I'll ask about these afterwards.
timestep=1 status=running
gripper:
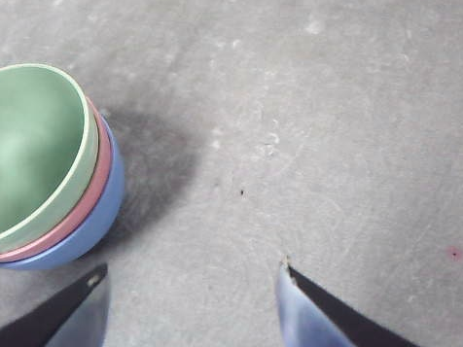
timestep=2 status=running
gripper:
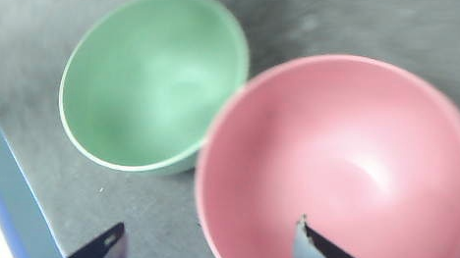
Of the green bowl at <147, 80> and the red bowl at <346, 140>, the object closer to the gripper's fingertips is the red bowl.
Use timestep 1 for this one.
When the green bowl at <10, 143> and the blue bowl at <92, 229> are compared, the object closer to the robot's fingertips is the blue bowl.
